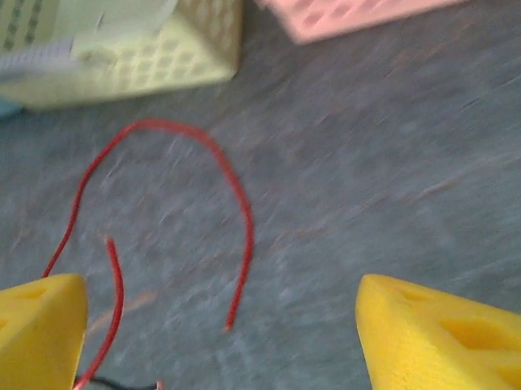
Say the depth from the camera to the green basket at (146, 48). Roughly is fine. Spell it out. twenty-one centimetres
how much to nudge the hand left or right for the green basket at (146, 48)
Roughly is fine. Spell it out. left four centimetres
